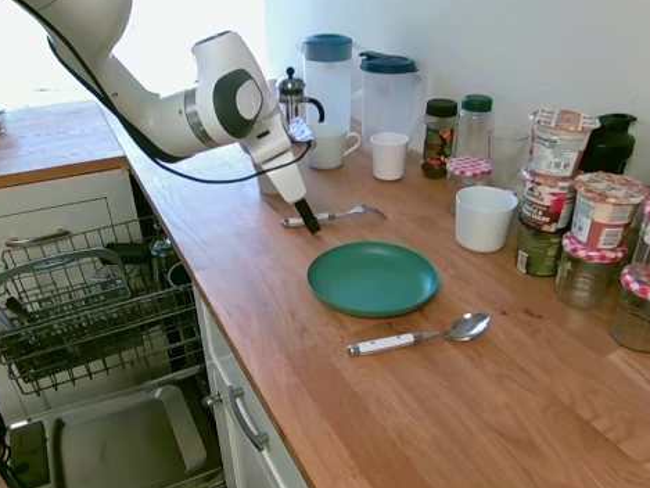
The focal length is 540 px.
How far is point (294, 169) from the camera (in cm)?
82.1
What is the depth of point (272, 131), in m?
0.819
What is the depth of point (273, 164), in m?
0.816
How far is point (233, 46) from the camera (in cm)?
76.3
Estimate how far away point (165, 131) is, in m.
0.748
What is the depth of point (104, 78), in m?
0.664
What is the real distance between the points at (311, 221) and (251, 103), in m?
0.242
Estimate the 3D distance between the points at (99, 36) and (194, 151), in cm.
22.1
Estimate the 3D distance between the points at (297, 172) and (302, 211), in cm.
9.8
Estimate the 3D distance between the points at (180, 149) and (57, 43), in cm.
20.6
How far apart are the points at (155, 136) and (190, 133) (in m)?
0.054
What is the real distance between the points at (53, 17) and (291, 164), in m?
0.362
